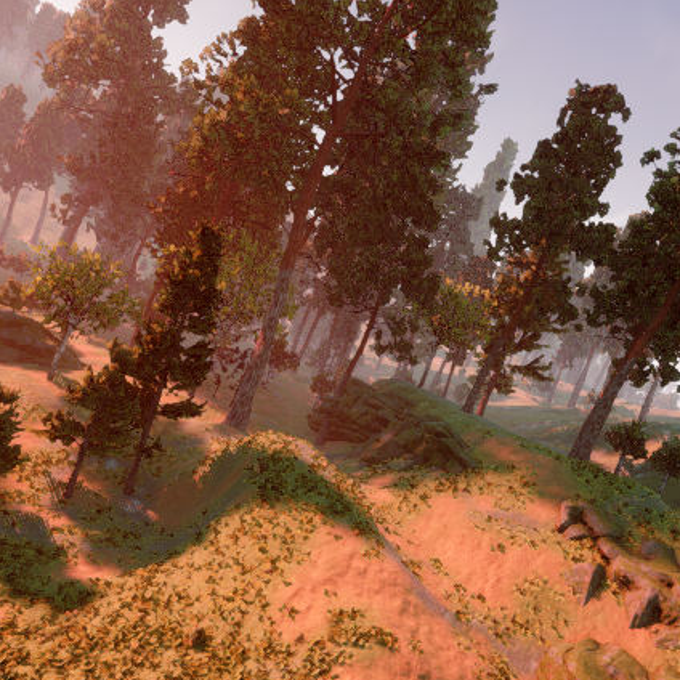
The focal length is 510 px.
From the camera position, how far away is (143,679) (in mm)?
15843

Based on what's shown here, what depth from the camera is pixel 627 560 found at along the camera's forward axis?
925 inches

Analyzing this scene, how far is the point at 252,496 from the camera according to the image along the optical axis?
25.2m

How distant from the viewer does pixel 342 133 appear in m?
42.5

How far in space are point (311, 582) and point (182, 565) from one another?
20.5 ft

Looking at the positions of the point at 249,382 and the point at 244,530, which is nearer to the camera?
the point at 244,530

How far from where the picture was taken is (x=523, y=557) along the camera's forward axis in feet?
81.1

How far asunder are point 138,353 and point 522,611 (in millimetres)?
23724

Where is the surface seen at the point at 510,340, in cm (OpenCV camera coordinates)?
(1922, 20, 5686)

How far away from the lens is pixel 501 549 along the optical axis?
25.1 metres

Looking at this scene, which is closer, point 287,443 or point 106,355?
point 287,443

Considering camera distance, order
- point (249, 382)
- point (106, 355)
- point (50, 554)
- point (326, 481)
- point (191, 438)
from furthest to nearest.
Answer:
point (106, 355), point (249, 382), point (191, 438), point (326, 481), point (50, 554)

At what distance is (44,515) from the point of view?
25330mm

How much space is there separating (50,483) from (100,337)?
133ft

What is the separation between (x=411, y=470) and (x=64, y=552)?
20.0m

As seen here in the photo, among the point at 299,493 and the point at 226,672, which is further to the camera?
the point at 299,493

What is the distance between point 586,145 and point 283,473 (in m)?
35.7

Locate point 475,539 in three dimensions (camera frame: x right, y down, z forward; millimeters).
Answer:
(7047, 10385, 25962)

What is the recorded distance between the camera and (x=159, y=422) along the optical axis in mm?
39136

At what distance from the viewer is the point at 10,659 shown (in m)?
16.4

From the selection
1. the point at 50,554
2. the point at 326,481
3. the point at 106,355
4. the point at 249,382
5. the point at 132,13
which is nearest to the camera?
the point at 50,554

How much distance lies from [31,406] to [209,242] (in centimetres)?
1688

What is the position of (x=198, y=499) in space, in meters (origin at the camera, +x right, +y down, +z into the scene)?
(-8.15, 9.28, 29.66)
